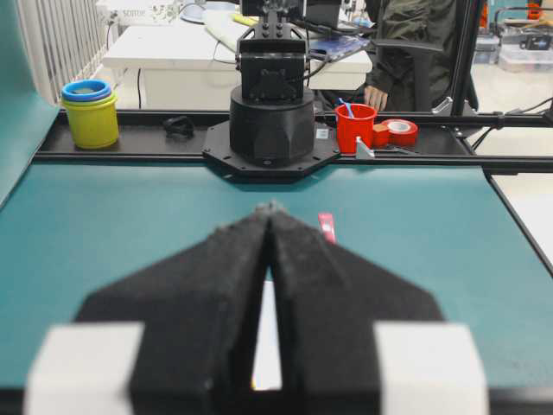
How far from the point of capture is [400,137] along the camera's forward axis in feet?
2.842

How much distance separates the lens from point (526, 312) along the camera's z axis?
53.9cm

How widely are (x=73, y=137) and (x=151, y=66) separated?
63.0 centimetres

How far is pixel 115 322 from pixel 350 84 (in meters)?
1.376

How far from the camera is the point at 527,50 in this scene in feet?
12.752

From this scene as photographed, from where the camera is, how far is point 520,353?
49.4 centimetres

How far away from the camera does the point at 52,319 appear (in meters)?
0.523

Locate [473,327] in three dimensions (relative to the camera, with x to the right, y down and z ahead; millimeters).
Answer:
(196, 117, 519)

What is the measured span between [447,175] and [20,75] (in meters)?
0.629

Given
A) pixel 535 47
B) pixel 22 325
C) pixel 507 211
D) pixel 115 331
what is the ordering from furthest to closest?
pixel 535 47 > pixel 507 211 > pixel 22 325 > pixel 115 331

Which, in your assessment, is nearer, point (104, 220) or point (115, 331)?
point (115, 331)

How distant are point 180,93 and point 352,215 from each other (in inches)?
36.20

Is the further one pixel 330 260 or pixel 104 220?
pixel 104 220

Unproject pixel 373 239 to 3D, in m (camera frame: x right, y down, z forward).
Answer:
(0.125, 0.041, 0.640)

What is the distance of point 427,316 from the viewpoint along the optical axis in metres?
0.066

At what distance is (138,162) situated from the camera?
80.2 centimetres

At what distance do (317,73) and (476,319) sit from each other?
3.008 feet

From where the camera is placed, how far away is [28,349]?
1.629 ft

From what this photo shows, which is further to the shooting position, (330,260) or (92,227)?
(92,227)

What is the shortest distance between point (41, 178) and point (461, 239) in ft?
1.821

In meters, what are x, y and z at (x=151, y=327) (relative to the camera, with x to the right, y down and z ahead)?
(-0.013, 0.014, 0.063)

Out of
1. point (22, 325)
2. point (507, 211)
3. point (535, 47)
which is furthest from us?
point (535, 47)

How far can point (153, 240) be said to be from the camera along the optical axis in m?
0.637
